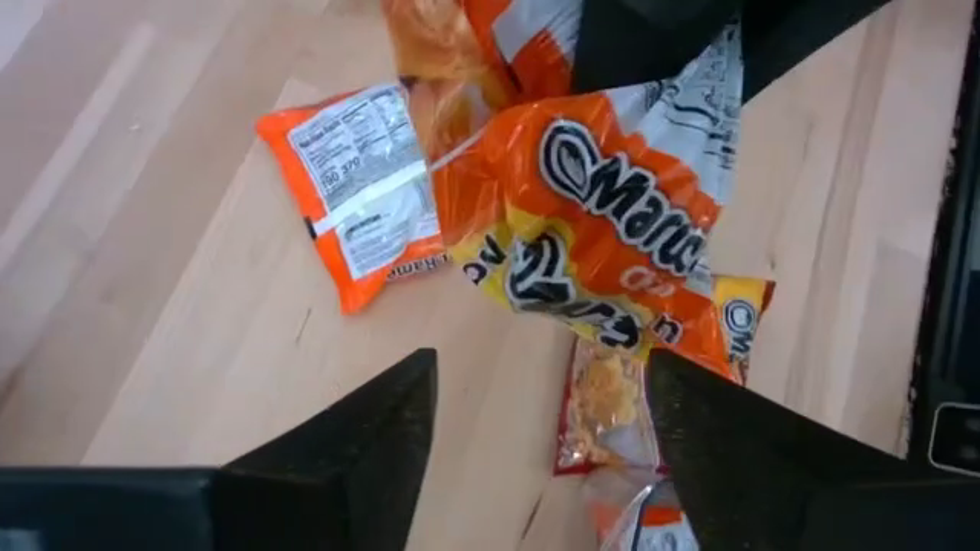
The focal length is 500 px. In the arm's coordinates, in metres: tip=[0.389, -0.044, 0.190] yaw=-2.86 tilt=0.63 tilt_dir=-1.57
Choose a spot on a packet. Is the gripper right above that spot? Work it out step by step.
Packet: pixel (342, 143)
Spot straight below the gripper: (450, 391)
Gap right in the picture ≈ -0.069 m
Gap up in the picture ≈ 0.141 m
Picture right, in the arm's axes = (cos(yaw), sin(yaw)) = (cos(-2.86), sin(-2.86)) = (-0.961, -0.278)
Picture up, in the arm's axes = (-sin(yaw), cos(yaw)) = (0.278, -0.961)
Move = gap right × picture right + gap up × picture up = -0.069 × (-0.961, -0.278) + 0.141 × (0.278, -0.961) = (0.106, -0.116) m
New position = tip + move = (0.389, -0.044) + (0.106, -0.116) = (0.495, -0.160) m
Distance to move = √(0.106² + (-0.116)²) = 0.157 m
Lined up (within 0.02 m)? 0.157 ≥ 0.02, so no
